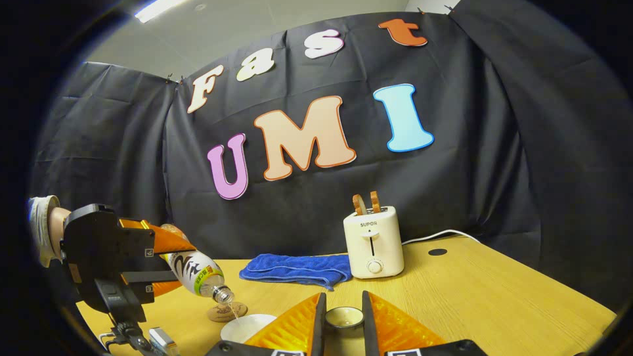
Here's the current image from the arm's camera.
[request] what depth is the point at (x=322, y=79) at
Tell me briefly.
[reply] 87.5 cm.
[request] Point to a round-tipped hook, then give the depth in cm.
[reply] I can't see the round-tipped hook here.
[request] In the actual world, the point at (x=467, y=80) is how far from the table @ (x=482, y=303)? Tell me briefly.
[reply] Best guess: 84.4 cm.
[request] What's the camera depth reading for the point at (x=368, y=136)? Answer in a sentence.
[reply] The depth is 77.4 cm.
